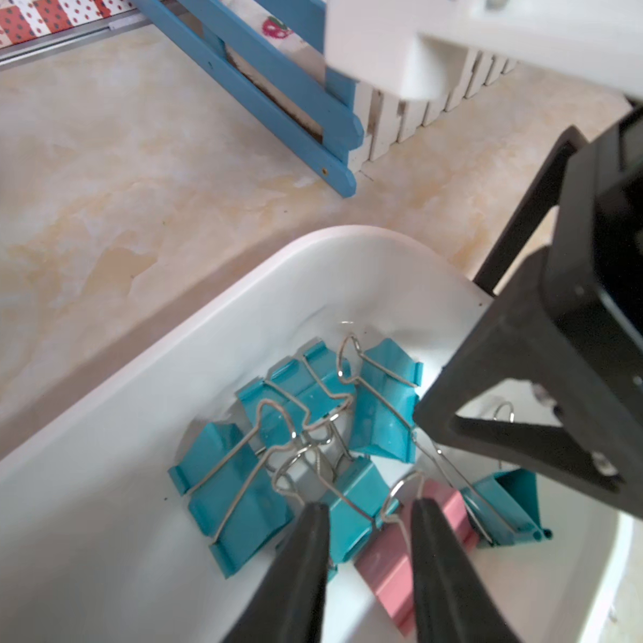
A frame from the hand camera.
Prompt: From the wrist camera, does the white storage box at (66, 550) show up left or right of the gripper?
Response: Left

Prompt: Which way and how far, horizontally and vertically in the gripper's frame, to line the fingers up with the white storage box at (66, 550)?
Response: 118 mm left, 52 mm down

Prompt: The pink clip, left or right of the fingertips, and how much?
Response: 7 mm right

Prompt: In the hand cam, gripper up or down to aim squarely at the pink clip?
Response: Down

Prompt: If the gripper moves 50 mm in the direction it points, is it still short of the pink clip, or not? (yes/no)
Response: No

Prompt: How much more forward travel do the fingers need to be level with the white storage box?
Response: Approximately 25 mm

